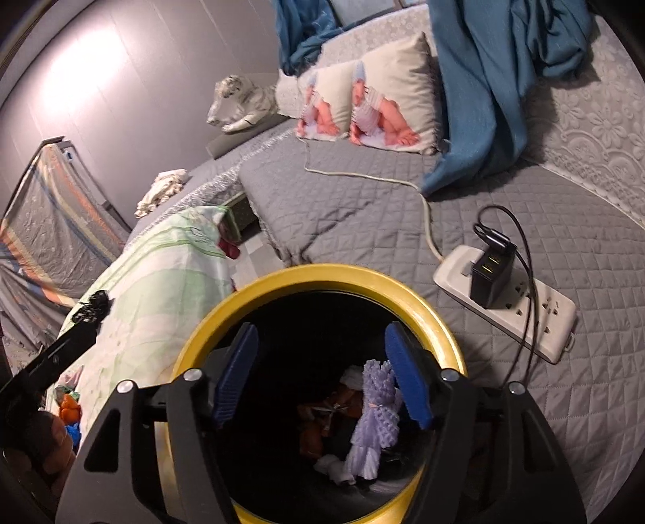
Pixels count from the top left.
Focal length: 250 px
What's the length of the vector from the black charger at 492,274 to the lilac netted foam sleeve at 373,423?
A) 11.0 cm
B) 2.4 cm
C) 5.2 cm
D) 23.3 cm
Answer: D
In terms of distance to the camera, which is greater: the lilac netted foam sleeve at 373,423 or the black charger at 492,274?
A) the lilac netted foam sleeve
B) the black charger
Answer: A
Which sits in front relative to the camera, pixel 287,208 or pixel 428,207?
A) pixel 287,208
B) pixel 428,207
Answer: B
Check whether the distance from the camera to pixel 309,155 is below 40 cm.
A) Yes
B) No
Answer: B
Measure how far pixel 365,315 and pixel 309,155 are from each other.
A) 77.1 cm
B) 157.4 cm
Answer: A
